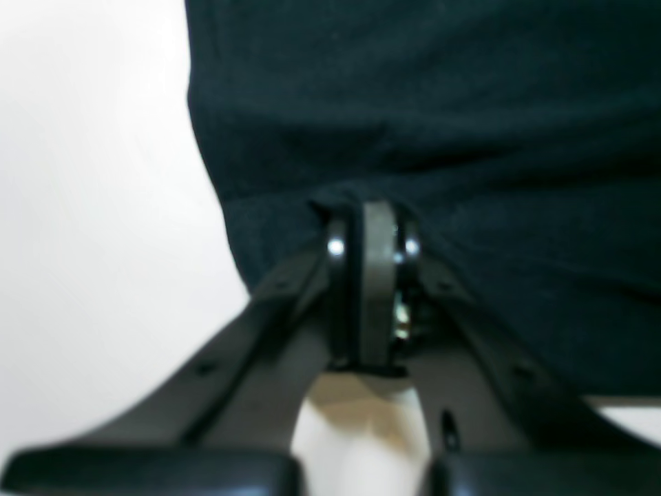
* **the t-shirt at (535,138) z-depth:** 14 centimetres
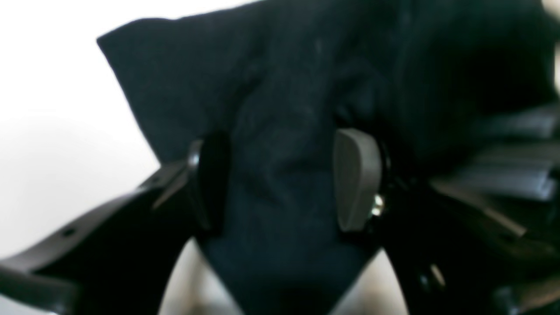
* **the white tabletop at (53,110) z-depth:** 10 centimetres
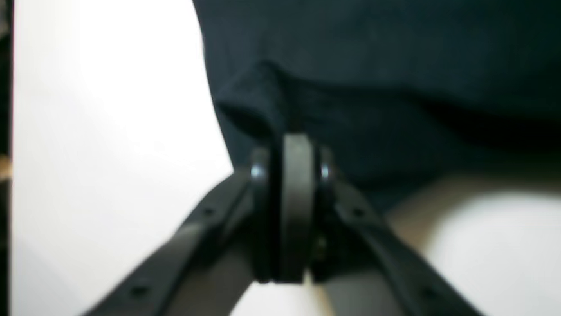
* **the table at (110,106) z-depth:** 31 centimetres
